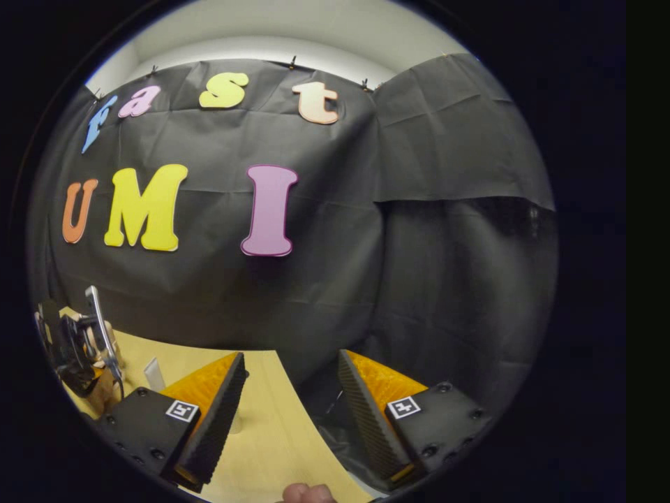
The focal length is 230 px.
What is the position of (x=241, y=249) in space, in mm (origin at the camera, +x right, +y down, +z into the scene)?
(-286, -13, 670)

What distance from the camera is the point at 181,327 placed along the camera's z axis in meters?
0.593

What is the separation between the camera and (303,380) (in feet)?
2.563

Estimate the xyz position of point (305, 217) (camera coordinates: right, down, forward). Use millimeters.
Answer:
(-95, -130, 755)

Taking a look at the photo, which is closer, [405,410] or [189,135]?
[405,410]

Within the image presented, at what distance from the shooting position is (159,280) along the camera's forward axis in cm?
56.0

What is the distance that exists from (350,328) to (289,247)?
1.398 feet

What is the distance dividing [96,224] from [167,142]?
41.4 centimetres

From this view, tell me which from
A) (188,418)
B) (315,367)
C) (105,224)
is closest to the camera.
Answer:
(188,418)

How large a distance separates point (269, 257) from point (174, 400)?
2.215ft

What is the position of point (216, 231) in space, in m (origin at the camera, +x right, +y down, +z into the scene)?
(-0.357, -0.077, 0.634)

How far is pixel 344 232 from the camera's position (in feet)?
2.700

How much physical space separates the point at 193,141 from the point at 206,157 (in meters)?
0.095

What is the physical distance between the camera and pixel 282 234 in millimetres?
715

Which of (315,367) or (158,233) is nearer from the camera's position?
(158,233)

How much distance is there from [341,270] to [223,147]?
0.636 metres

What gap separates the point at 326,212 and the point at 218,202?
0.364 meters

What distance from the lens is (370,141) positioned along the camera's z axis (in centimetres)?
87.9

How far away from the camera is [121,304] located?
1.623ft

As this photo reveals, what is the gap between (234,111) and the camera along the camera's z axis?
632mm

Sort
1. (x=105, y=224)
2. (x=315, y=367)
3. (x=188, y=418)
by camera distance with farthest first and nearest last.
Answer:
(x=315, y=367)
(x=105, y=224)
(x=188, y=418)

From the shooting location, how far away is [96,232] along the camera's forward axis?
44.8 cm

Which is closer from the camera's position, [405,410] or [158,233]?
[405,410]
